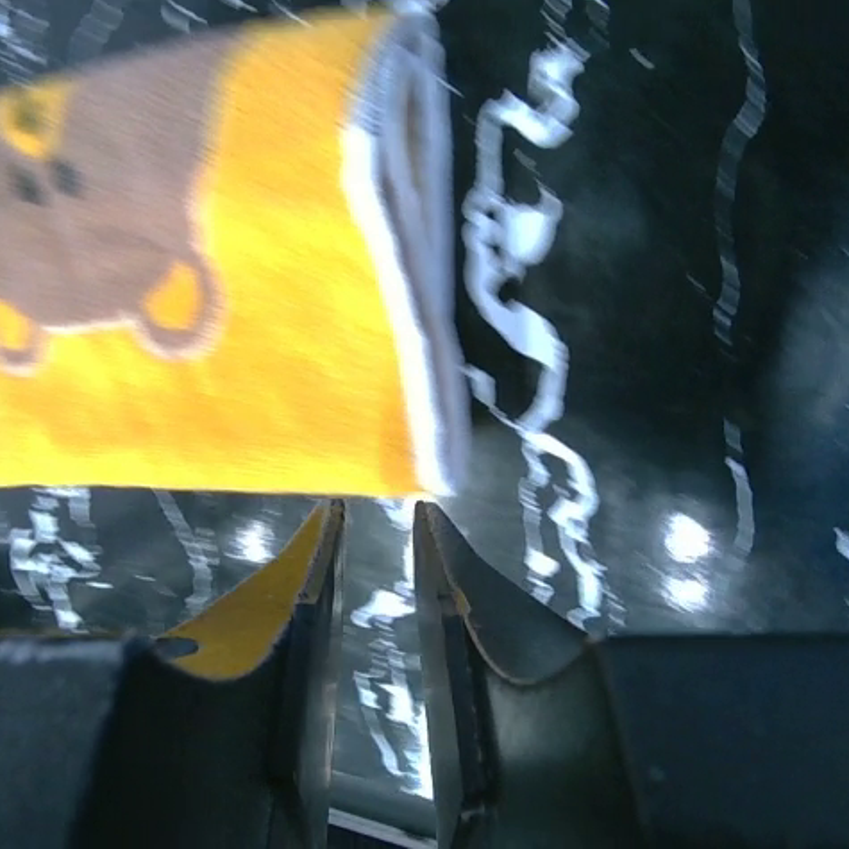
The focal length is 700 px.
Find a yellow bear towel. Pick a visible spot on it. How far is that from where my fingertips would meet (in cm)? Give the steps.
Where the fingertips would meet: pixel (377, 519), depth ≈ 14.9 cm
Yellow bear towel: pixel (158, 267), depth ≈ 21.3 cm
Forward = object depth - fingertip depth = 21.3 - 14.9 = 6.4 cm
Right of the fingertips ≈ -6.8 cm
Down from the fingertips ≈ -6.8 cm
Distance = √(forward² + right² + down²) = √(6.4² + (-6.8)² + (-6.8)²) = 11.6 cm
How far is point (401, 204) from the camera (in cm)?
17.1
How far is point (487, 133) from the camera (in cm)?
18.7
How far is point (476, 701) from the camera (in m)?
0.077
